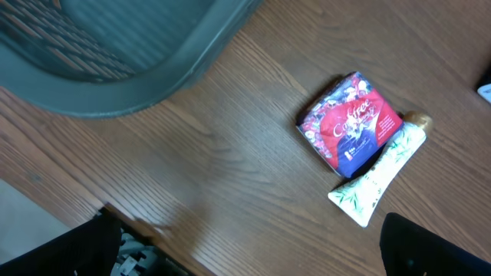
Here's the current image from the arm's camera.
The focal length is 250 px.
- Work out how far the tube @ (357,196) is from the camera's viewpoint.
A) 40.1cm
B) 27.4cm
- A
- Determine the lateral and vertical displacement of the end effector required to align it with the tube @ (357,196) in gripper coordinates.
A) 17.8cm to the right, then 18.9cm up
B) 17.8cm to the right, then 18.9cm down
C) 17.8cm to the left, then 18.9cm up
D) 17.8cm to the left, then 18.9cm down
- B
